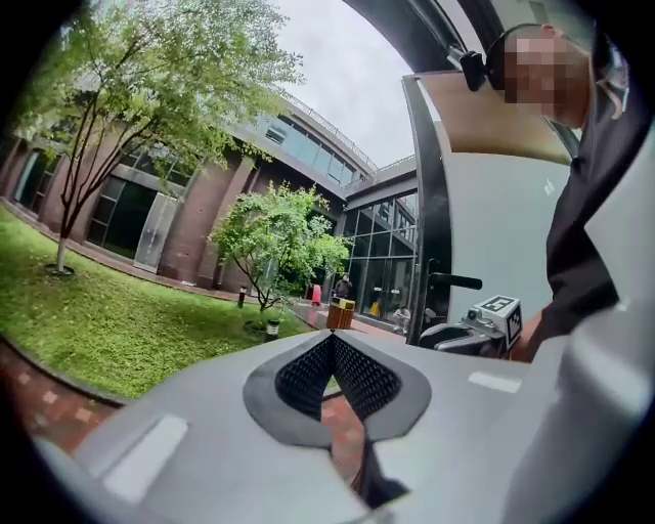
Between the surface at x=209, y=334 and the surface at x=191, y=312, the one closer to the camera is the surface at x=209, y=334.
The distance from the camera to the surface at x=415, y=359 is 0.06m.
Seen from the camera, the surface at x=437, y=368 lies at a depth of 0.05m.
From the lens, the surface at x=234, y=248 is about 2.24m away.
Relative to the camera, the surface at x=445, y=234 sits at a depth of 0.37m.
